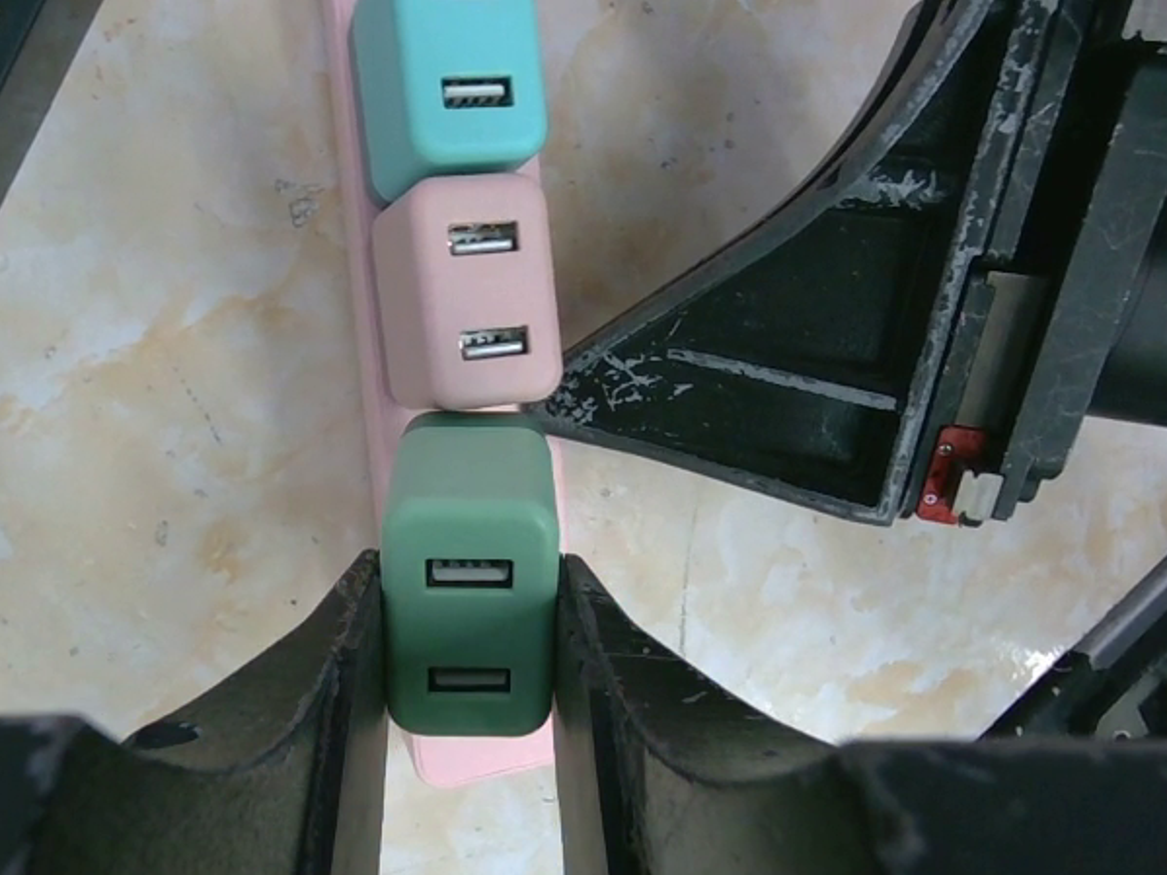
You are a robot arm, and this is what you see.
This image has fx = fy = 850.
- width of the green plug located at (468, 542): 0.025m
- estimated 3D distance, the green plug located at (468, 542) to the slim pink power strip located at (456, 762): 0.102m
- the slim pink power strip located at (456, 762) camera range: 0.200m
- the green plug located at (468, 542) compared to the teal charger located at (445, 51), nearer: The green plug
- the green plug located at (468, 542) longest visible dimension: 0.050m
